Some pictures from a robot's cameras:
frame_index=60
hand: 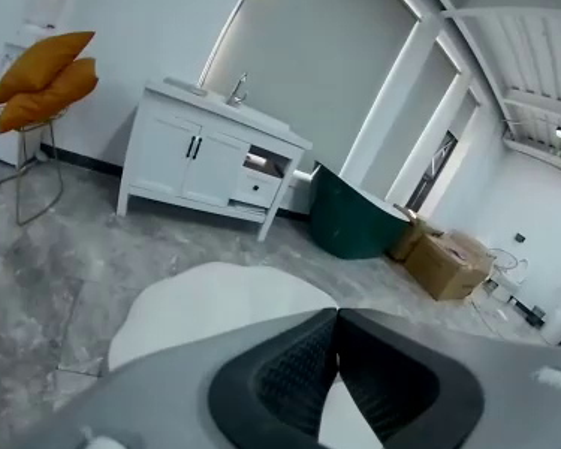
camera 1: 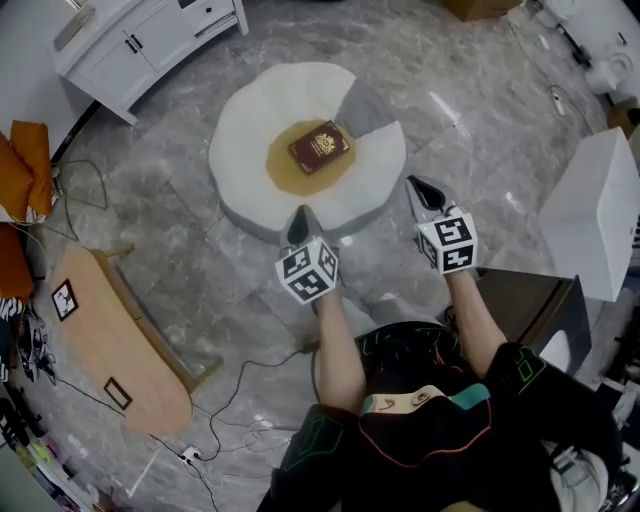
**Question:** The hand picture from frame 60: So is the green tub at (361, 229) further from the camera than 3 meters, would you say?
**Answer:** no

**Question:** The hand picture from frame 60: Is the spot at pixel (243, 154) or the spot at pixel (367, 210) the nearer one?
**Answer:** The spot at pixel (243, 154), it seems.

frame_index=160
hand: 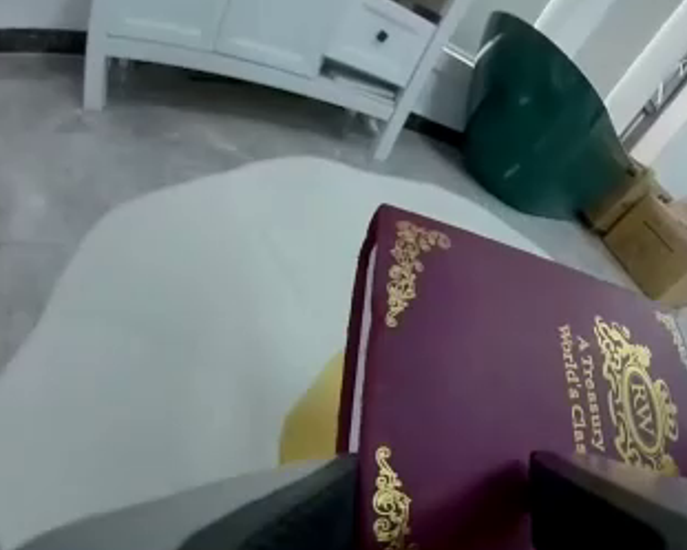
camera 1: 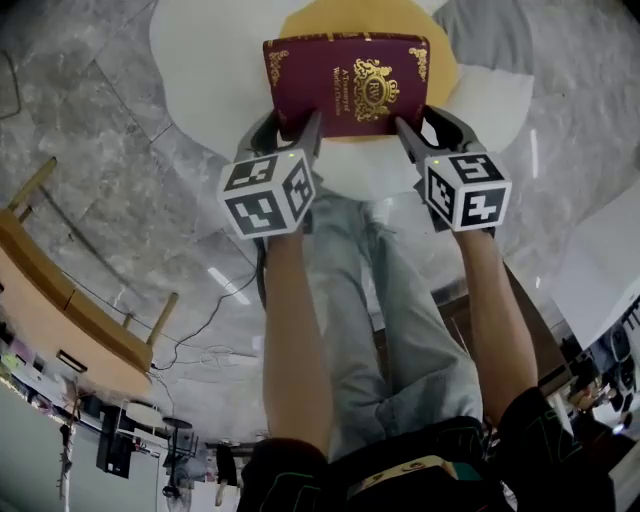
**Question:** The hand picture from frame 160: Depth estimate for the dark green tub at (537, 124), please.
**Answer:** Looks like 1.07 meters.

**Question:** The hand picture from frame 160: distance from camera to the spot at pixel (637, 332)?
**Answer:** It's roughly 0.12 meters from the lens.

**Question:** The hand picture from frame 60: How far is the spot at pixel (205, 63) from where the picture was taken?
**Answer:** Looks like 1.33 meters.

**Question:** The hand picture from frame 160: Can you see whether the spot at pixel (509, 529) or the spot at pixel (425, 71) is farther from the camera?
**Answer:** My answer is the spot at pixel (425, 71).

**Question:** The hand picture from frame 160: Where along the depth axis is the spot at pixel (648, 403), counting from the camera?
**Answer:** Its depth is about 0.11 meters.

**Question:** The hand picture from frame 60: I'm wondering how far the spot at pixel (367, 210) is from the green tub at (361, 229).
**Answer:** The distance is about 0.18 meters.

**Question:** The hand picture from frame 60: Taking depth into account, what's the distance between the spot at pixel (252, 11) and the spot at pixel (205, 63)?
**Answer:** Just about 0.51 meters.

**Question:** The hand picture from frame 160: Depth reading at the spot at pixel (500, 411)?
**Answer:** 0.10 meters or so.

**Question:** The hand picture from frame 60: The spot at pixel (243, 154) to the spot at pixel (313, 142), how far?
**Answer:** ~0.88 meters

